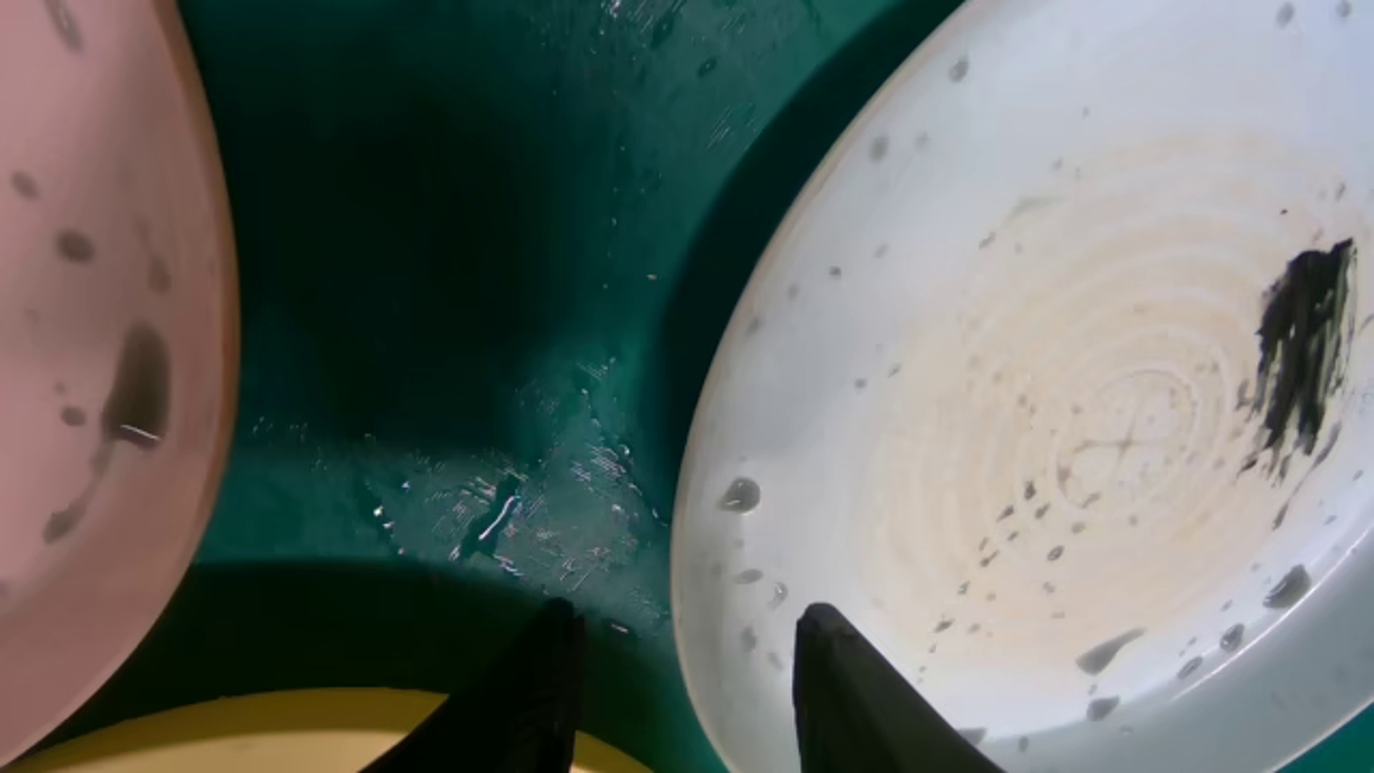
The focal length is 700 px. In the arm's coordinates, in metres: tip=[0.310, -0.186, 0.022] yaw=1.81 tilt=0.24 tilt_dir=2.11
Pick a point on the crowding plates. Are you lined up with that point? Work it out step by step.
Crowding plates: pixel (1031, 430)
Where the gripper would land: (649, 527)
Gap right in the picture ≈ 0.070 m
Gap up in the picture ≈ 0.013 m
Picture right, in the arm's axes = (cos(yaw), sin(yaw)) = (cos(1.81), sin(1.81)) = (-0.237, 0.972)
Picture up, in the arm's axes = (-sin(yaw), cos(yaw)) = (-0.972, -0.237)
Move = gap right * picture right + gap up * picture up = 0.070 * (-0.237, 0.972) + 0.013 * (-0.972, -0.237) = (-0.029, 0.065) m
Target = tip + move = (0.310, -0.186) + (-0.029, 0.065) = (0.281, -0.121) m
Length of the move = sqrt((-0.029)^2 + 0.065^2) = 0.071 m
Lined up (within 0.02 m)? 0.071 >= 0.02, so no
